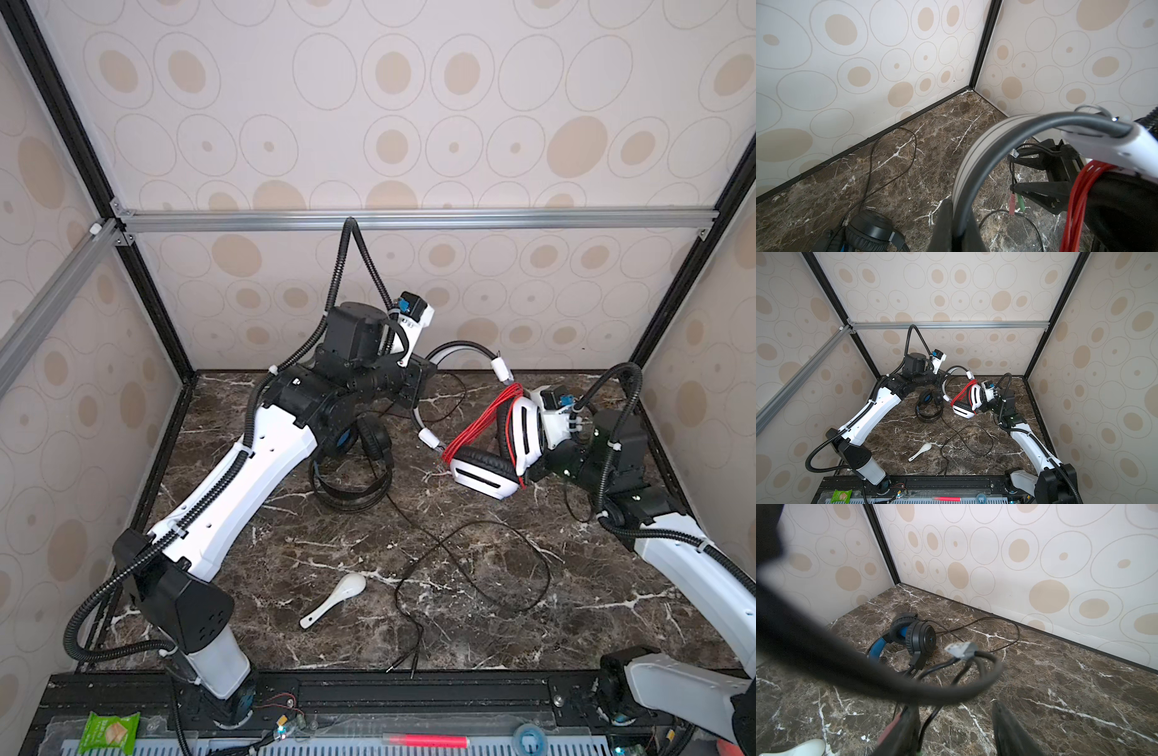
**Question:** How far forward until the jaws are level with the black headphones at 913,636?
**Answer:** About 26.4 centimeters

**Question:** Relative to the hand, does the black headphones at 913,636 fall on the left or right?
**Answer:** Left

